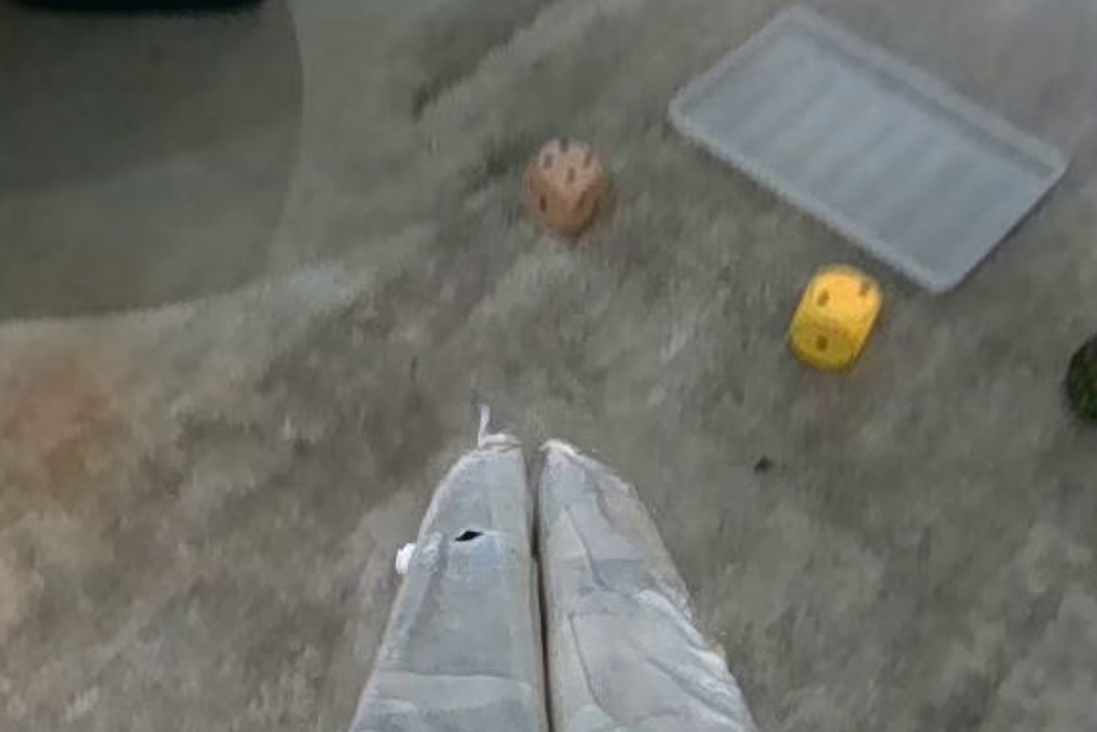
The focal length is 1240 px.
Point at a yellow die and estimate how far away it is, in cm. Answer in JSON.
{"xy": [844, 296], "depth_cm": 84.0}
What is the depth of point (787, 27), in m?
1.049
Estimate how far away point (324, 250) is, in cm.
93.0
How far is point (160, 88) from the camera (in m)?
1.015
